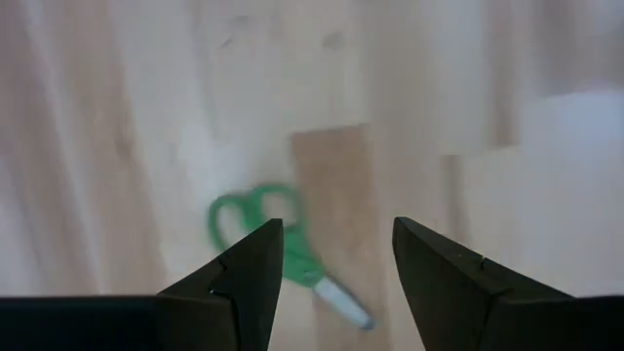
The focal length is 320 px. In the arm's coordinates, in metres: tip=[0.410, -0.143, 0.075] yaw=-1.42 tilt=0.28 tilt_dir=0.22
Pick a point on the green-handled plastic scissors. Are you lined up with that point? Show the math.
Green-handled plastic scissors: pixel (298, 260)
Where the gripper would land: (334, 201)
Offset right in the image ≈ -0.022 m
Offset up in the image ≈ -0.036 m
Image right, in the arm's axes = (cos(yaw), sin(yaw)) = (cos(-1.42), sin(-1.42)) = (0.150, -0.989)
Image up, in the arm's axes = (-sin(yaw), cos(yaw)) = (0.989, 0.150)
Move = offset right × image right + offset up × image up = -0.022 × (0.150, -0.989) + (-0.036) × (0.989, 0.150) = (-0.039, 0.016) m
New position = tip + move = (0.410, -0.143) + (-0.039, 0.016) = (0.371, -0.127) m
Length of the move = √((-0.039)² + 0.016²) = 0.042 m
Lined up (within 0.02 m)? 0.042 ≥ 0.02, so no
